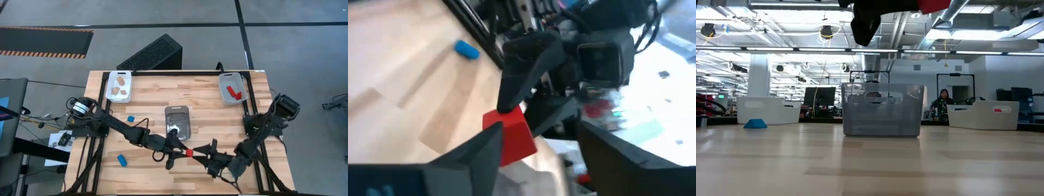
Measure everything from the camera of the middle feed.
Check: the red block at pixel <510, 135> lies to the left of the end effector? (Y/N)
Y
